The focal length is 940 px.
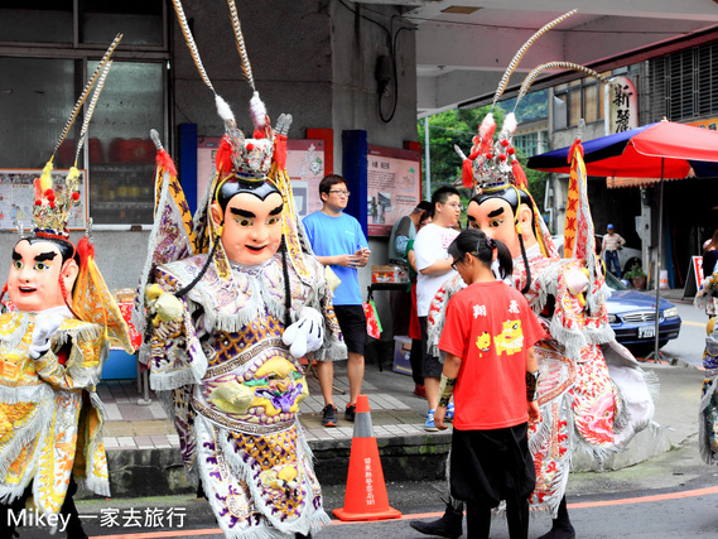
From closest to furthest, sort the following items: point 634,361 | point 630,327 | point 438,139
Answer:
1. point 634,361
2. point 630,327
3. point 438,139

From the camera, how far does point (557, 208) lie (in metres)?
34.1

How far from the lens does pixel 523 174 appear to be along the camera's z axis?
5471 millimetres

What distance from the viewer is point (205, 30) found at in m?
9.02

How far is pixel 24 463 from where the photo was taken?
458 cm

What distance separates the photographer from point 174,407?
15.5ft

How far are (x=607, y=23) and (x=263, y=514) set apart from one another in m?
9.22

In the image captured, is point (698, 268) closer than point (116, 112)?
No

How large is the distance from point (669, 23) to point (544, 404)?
24.9 feet

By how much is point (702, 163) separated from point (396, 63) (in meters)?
3.46

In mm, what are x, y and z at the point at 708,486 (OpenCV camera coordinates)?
(2389, 1483, 6421)

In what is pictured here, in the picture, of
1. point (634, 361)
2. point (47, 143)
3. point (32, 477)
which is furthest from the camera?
point (47, 143)

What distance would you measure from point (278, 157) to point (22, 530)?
2.61m

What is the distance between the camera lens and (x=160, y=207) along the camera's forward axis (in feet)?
15.3

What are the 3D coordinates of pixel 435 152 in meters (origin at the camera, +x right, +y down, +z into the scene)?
(3.39, -5.18, 41.37)

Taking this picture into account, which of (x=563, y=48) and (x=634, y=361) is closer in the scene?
(x=634, y=361)

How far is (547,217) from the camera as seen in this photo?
124 feet

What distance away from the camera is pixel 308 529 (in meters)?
4.46

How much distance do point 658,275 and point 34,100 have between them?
7.33 m

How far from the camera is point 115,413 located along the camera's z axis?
718 centimetres

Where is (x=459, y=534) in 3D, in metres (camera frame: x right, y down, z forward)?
(0.56, 1.47, 5.19)

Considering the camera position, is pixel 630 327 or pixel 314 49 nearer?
pixel 314 49

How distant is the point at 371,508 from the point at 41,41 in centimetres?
545
